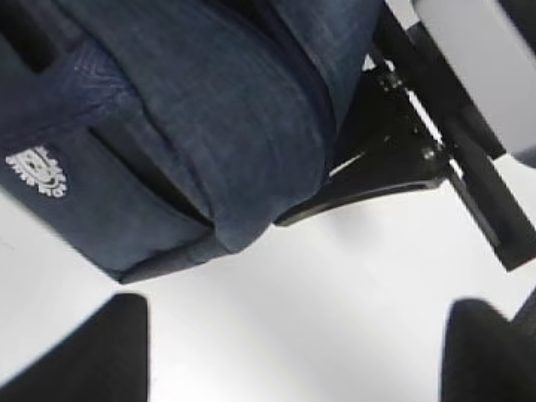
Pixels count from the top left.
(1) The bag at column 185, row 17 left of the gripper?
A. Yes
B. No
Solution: A.
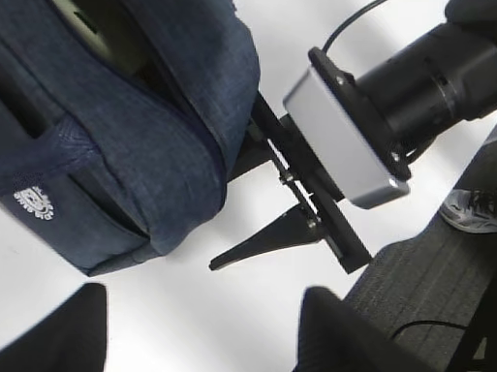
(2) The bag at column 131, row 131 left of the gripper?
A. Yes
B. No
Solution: A.
